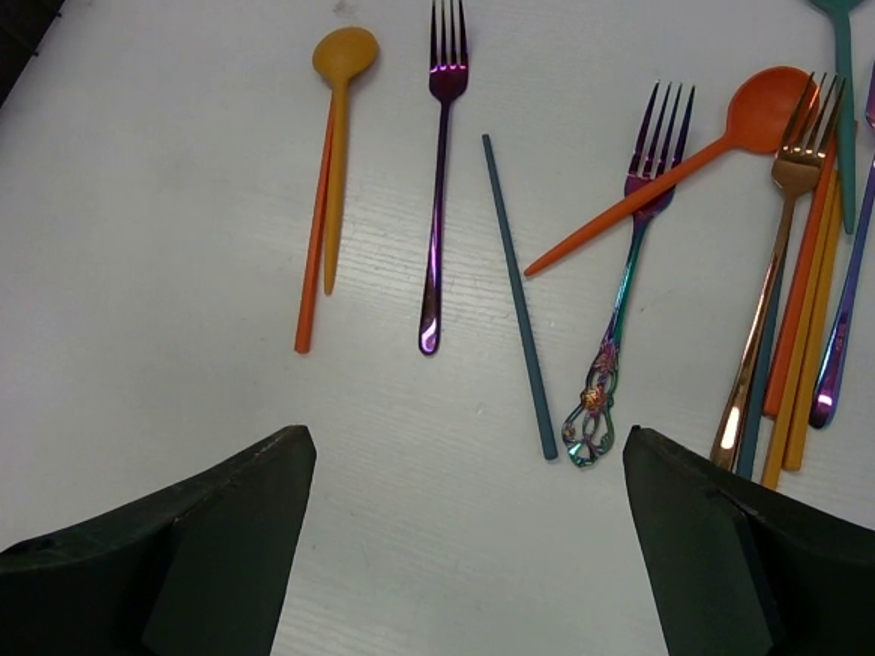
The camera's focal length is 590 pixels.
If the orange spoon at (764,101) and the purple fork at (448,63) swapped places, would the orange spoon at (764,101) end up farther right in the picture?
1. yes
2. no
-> 2. no
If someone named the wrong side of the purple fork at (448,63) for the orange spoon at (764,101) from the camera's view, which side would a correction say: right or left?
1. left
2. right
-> 2. right
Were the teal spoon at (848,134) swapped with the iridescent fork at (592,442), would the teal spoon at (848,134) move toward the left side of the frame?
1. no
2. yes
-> 2. yes
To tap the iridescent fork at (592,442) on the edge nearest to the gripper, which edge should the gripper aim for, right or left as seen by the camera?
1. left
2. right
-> 1. left
